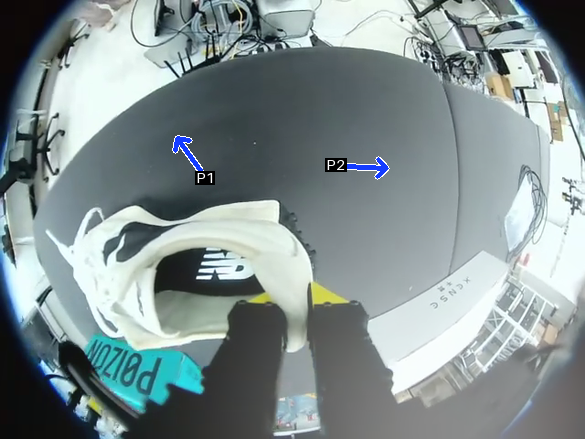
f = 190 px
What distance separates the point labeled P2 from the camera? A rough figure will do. The point labeled P2 sits 0.22 metres from the camera.
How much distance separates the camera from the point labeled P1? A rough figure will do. The range from the camera to the point labeled P1 is 0.18 metres.
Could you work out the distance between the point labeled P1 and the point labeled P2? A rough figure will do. The point labeled P1 and the point labeled P2 sit about 0.25 metres from each other.
